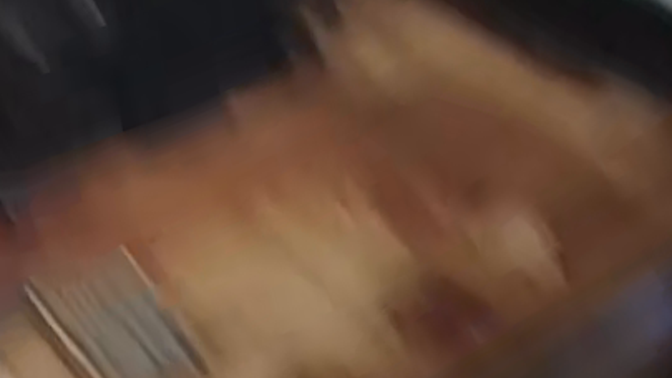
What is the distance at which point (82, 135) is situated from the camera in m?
0.635

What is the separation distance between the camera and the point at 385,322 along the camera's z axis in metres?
0.554

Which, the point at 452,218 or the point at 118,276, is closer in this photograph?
the point at 118,276

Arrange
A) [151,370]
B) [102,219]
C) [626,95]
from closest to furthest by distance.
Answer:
[151,370] < [102,219] < [626,95]

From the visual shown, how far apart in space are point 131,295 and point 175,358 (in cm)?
4.4

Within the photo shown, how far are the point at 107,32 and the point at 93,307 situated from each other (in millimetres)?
216

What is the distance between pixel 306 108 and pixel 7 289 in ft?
0.762

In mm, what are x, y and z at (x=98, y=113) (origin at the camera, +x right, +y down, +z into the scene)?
(-151, -48, 646)

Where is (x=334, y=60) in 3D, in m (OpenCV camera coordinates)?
(-0.001, -0.091, 0.726)

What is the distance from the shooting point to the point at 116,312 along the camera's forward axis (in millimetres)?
534

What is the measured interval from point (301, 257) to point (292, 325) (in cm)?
5.2

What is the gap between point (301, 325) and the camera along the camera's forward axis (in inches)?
21.87

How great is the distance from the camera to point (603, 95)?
70.9 cm

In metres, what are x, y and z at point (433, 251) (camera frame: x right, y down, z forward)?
(0.060, 0.038, 0.633)

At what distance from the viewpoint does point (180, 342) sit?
1.726ft

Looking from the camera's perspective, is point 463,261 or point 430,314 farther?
point 463,261

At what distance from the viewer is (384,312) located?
561 millimetres

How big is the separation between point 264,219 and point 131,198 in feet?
0.270

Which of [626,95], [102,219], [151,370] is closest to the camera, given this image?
[151,370]

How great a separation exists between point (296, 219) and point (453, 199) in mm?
100

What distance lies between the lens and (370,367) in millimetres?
535

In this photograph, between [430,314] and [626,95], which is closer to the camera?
[430,314]

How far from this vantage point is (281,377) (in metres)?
0.528
